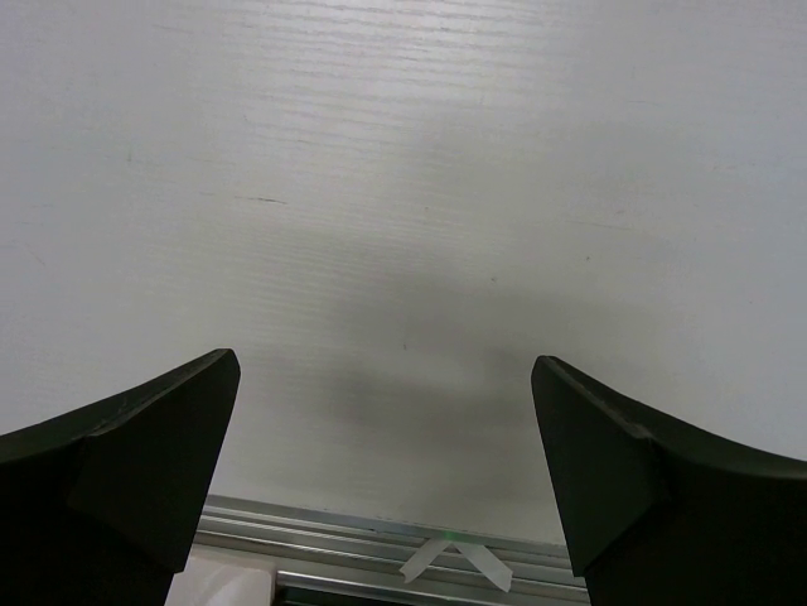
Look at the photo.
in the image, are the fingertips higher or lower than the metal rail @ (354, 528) Higher
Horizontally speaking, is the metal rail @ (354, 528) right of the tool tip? No
